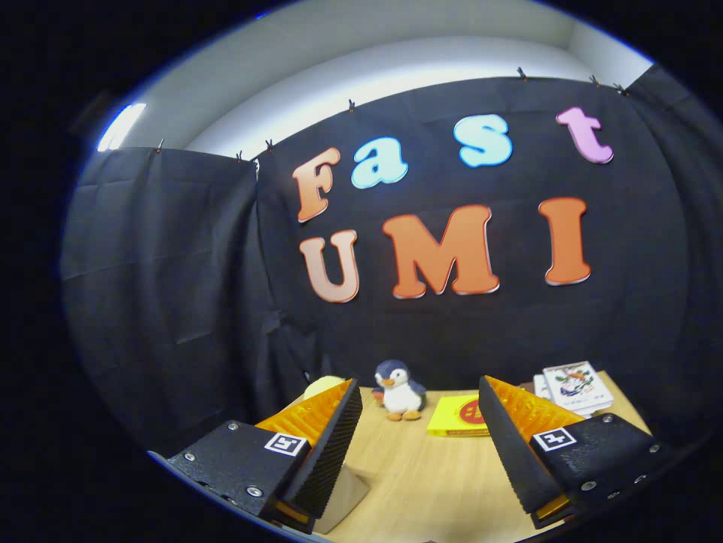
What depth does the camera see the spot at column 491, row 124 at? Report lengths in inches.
About 22.9 in from the camera.
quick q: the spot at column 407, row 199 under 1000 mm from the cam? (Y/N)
Y
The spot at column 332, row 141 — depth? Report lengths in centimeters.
About 94.1 cm.
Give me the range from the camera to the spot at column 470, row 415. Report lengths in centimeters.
The camera is 47.5 cm from the spot at column 470, row 415.
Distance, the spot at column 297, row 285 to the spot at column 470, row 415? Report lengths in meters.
They're about 0.927 m apart.
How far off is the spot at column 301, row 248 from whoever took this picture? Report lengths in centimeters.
I'd say 108.4 cm.
